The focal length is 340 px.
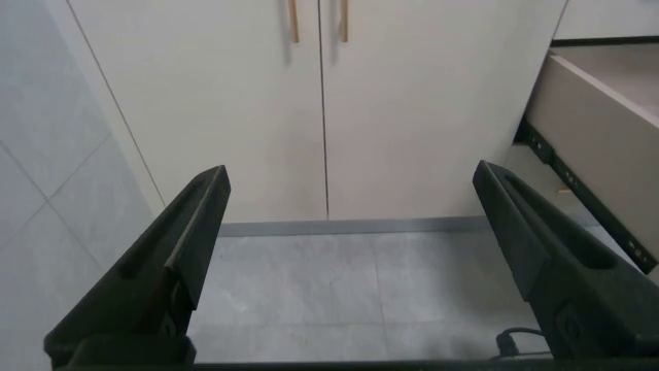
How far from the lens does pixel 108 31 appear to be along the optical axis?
0.57 m

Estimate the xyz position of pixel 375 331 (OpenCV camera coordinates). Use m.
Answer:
(0.111, 0.336, 0.781)

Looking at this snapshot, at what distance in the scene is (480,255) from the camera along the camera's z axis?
93.4 centimetres

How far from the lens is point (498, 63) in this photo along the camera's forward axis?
0.62 m

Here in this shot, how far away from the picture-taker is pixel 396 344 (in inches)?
29.70

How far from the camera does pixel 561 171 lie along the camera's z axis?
23.76 inches

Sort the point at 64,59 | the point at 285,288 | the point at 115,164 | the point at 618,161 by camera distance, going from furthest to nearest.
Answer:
the point at 285,288
the point at 115,164
the point at 64,59
the point at 618,161

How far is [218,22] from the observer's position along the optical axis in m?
0.57

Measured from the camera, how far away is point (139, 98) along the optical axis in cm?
66.1

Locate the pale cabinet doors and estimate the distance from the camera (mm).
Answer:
(413, 103), 677 mm

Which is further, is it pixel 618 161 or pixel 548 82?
pixel 548 82

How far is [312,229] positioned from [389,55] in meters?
0.56

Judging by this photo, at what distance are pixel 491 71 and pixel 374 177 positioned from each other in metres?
0.33

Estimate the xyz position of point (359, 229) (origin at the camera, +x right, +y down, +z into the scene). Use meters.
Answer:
(0.095, 0.121, 1.005)

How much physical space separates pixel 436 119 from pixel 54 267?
75.4 centimetres

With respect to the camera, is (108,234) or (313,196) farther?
(313,196)

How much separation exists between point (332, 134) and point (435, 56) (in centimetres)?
25.5

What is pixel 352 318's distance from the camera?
0.81 metres
